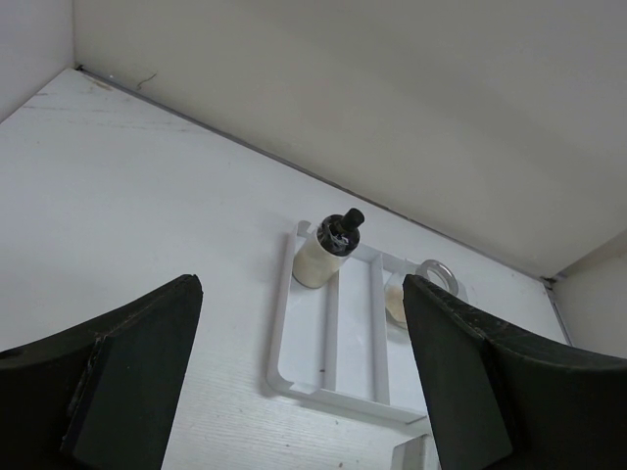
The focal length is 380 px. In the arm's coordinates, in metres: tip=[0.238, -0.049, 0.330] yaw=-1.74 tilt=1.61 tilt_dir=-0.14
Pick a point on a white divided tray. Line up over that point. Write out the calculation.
White divided tray: pixel (338, 354)
Going straight down, the gripper lands at: (159, 458)
Offset right in the image ~ 0.203 m
Offset up in the image ~ 0.149 m
Image right, in the arm's axes = (cos(yaw), sin(yaw)) = (cos(-1.74), sin(-1.74)) = (-0.168, -0.986)
Image up, in the arm's axes = (-sin(yaw), cos(yaw)) = (0.986, -0.168)
Move = offset right * image right + offset up * image up = 0.203 * (-0.168, -0.986) + 0.149 * (0.986, -0.168) = (0.113, -0.225) m
Target = tip + move = (0.238, -0.049) + (0.113, -0.225) = (0.351, -0.274) m
Distance to move = sqrt(0.113**2 + (-0.225)**2) = 0.252 m
Lined up before moving (within 0.02 m)? 0.252 >= 0.02, so no
